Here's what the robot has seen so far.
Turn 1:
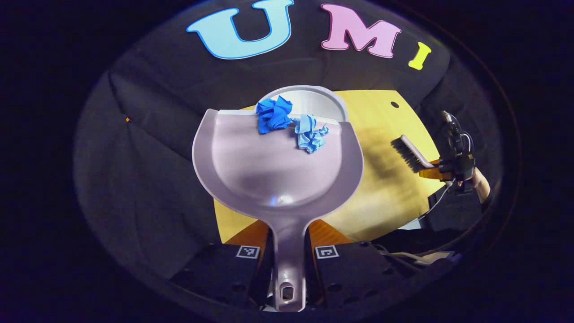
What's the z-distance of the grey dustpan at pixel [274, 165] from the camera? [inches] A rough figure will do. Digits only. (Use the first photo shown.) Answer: 6
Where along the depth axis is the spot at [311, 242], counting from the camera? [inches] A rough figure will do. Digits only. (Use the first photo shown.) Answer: 3
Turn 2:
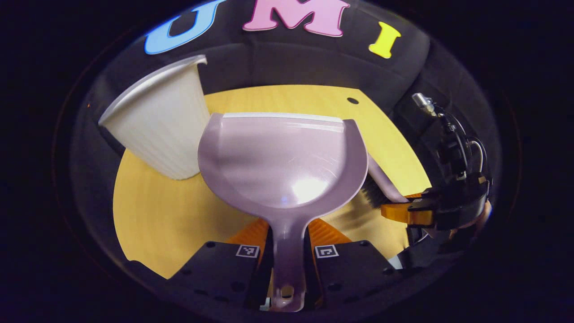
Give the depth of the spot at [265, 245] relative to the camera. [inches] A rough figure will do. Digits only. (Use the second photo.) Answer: 3
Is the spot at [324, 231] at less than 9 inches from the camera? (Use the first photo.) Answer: yes
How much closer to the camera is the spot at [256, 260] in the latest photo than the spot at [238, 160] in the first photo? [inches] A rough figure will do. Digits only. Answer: 3
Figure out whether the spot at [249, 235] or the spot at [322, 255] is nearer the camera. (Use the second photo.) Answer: spot at [322, 255]
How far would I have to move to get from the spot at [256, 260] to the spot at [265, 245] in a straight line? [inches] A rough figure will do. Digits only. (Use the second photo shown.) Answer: 1
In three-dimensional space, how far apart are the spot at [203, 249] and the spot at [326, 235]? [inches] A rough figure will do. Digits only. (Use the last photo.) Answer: 3
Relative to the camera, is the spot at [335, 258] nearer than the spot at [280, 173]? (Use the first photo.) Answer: yes
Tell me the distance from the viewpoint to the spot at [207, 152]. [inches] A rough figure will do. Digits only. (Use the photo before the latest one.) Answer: 5
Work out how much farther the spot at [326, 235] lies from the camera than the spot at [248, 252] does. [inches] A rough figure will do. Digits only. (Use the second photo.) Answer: 1
